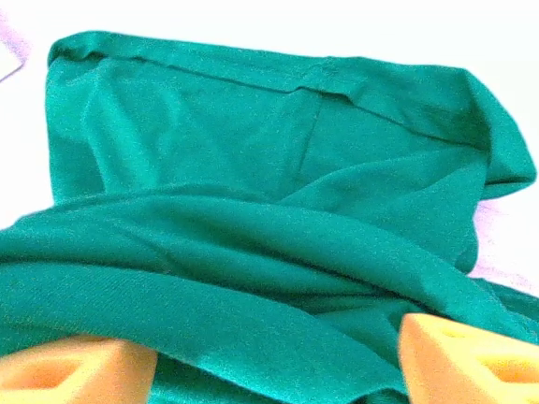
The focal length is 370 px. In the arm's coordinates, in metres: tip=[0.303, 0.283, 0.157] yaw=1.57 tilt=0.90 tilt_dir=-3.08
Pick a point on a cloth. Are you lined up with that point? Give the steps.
Cloth: pixel (288, 238)
Spot straight below the gripper: (276, 335)
Offset right in the image ≈ 0.003 m
Offset up in the image ≈ 0.034 m
Image right, in the arm's axes = (cos(yaw), sin(yaw)) = (cos(1.57), sin(1.57)) = (0.001, 1.000)
Image up, in the arm's axes = (-sin(yaw), cos(yaw)) = (-1.000, 0.001)
Move = offset right * image right + offset up * image up = 0.003 * (0.001, 1.000) + 0.034 * (-1.000, 0.001) = (-0.034, 0.003) m
New position = tip + move = (0.303, 0.283) + (-0.034, 0.003) = (0.269, 0.286) m
Length of the move = sqrt((-0.034)^2 + 0.003^2) = 0.034 m
Lined up (within 0.02 m)? 0.034 >= 0.02, so no
